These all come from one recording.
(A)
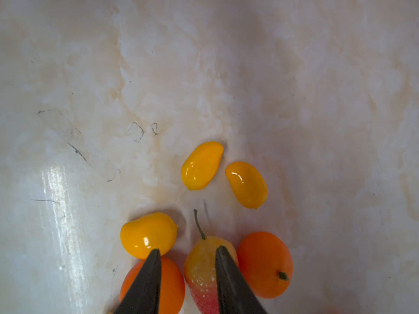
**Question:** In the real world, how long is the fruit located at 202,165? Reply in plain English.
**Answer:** Roughly 1.5 inches at its longest.

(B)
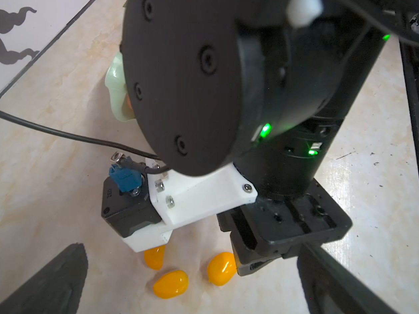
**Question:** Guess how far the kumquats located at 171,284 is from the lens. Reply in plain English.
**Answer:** It's about 9.6 inches away.

